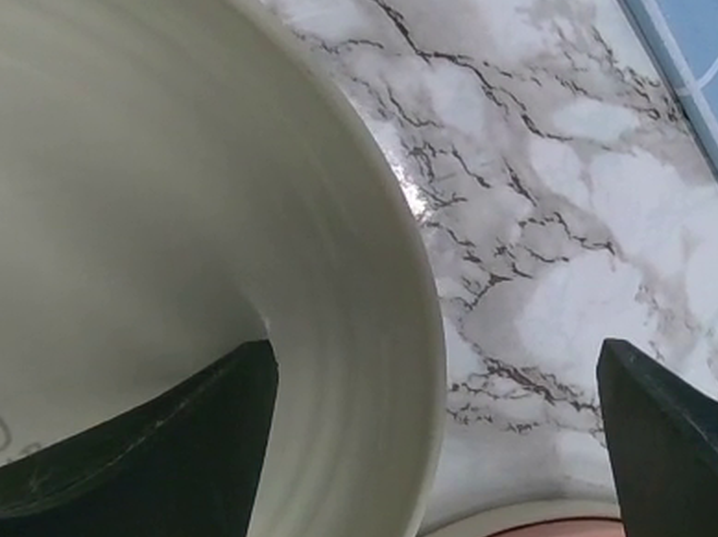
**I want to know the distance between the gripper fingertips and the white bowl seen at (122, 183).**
7.0 centimetres

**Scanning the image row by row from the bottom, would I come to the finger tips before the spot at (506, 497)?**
no

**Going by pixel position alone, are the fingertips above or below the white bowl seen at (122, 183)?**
below

